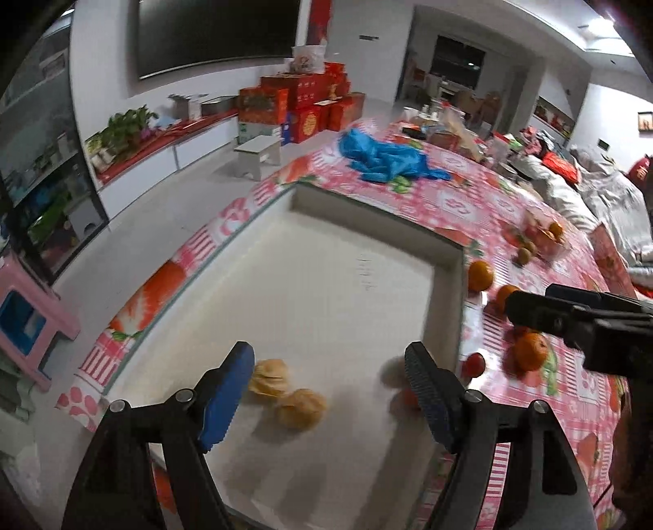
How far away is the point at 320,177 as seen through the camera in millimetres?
358

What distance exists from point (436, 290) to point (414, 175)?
26.6 centimetres

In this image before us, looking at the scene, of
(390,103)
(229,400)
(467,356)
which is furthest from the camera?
(390,103)

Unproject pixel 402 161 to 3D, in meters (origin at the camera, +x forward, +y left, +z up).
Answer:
(0.382, -0.125, 0.199)

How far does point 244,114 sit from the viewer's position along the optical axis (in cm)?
151.0

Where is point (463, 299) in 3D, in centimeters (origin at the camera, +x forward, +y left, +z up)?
(19.7, -11.8, -1.8)

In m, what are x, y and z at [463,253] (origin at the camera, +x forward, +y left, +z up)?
(0.240, -0.143, 0.027)

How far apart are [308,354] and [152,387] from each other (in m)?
0.13

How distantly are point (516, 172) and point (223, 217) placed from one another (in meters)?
0.92

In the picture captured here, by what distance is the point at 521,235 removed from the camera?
0.35m

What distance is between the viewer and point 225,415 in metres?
0.07

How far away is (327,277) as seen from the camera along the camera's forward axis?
235 mm

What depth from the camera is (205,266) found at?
0.614 feet

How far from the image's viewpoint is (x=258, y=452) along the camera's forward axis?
0.436ft

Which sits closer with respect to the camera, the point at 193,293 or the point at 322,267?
the point at 193,293

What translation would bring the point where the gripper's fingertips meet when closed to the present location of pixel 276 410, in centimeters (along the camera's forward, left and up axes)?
(2.3, 3.6, -5.6)

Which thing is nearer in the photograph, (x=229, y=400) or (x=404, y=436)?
(x=229, y=400)

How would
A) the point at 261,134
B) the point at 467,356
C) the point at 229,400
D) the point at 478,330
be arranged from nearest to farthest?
the point at 229,400
the point at 467,356
the point at 478,330
the point at 261,134

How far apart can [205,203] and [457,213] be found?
122.4 centimetres

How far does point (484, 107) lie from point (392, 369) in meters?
5.39

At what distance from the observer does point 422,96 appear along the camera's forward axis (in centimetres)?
382.0

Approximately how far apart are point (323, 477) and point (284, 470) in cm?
2.6

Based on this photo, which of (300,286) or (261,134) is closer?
(300,286)

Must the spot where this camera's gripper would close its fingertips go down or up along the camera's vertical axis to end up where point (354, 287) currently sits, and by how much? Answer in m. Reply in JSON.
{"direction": "up", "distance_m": 0.027}

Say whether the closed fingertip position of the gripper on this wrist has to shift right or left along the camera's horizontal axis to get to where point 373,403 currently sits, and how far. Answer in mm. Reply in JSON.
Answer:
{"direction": "right", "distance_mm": 32}

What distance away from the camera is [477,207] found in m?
0.39

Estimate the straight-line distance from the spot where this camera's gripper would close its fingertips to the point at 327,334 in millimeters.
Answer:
68
